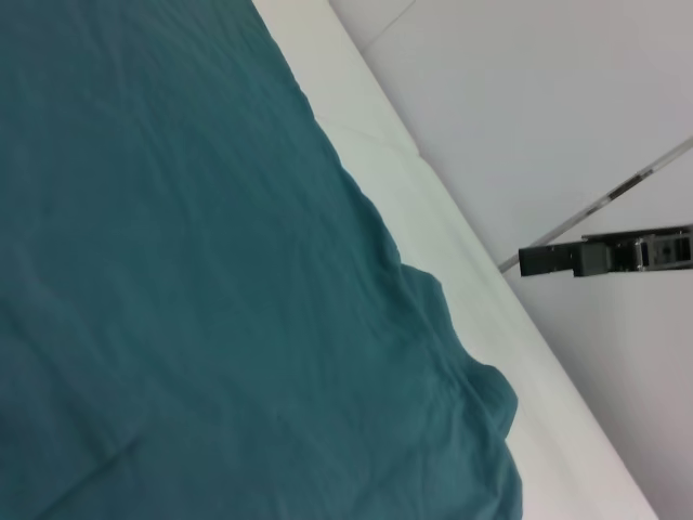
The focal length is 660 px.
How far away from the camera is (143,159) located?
382 mm

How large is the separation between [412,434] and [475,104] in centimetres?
57.2

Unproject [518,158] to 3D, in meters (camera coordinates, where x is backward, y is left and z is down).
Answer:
(-0.852, -0.230, -0.136)

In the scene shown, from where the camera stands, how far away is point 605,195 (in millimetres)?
801

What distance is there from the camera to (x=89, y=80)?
1.269 ft

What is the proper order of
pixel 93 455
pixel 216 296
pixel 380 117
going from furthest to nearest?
pixel 380 117 → pixel 216 296 → pixel 93 455

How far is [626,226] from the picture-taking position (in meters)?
0.790

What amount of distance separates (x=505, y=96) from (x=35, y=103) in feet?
2.137

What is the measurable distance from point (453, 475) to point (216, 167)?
0.256m

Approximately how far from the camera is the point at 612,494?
681 millimetres

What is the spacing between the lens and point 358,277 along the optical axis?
0.506 meters

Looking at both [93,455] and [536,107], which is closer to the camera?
[93,455]

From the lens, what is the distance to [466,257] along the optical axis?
30.67 inches

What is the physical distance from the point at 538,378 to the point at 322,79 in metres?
0.410

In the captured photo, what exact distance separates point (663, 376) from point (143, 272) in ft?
2.195

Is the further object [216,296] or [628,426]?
[628,426]

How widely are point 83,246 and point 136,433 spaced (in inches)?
3.63

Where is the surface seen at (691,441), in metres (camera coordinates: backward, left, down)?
(-0.767, -0.405, 0.204)

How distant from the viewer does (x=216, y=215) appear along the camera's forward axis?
0.406 m

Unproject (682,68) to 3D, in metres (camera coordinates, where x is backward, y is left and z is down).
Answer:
(-0.752, -0.388, -0.221)

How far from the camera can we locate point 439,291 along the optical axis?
0.601 metres

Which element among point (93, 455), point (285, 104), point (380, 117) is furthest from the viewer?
point (380, 117)

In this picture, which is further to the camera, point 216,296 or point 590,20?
point 590,20
